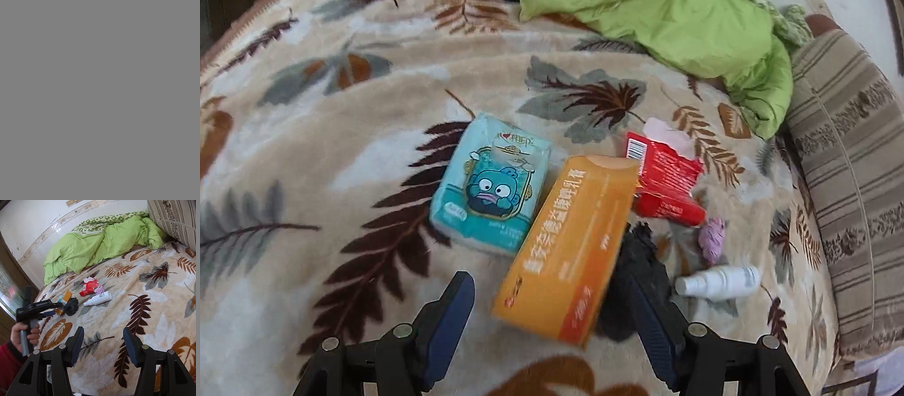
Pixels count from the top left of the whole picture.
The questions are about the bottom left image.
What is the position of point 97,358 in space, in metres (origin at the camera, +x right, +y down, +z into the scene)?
(-0.003, 0.130, 0.170)

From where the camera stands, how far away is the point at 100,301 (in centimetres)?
28.9

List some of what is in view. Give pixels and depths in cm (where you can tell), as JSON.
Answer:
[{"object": "bottle", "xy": [98, 298], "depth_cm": 28.9}, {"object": "striped pillow", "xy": [187, 227]}, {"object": "carton", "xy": [65, 302], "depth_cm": 34.4}, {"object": "rumpled green quilt", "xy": [89, 245], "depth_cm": 56.6}]

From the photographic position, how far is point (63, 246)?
1.952 feet

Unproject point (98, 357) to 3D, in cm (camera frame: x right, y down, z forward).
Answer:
(-0.2, 12.8, 17.2)

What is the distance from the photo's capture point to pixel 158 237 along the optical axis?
1.232 ft

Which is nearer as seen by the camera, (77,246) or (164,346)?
(164,346)

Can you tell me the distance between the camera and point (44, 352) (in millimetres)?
68

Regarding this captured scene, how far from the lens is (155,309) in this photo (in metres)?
0.186

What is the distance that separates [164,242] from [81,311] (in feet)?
2.142

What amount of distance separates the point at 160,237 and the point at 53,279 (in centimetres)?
88.3

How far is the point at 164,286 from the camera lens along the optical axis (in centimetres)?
22.0

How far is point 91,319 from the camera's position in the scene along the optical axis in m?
0.266

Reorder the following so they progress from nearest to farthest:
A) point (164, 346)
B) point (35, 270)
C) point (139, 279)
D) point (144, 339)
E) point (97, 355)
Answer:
point (164, 346) → point (144, 339) → point (97, 355) → point (139, 279) → point (35, 270)

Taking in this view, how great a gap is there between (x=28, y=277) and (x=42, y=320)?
1005mm

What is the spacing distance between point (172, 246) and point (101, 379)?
2.306ft

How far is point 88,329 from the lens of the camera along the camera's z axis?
24.0cm

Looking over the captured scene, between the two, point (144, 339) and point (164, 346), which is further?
point (144, 339)
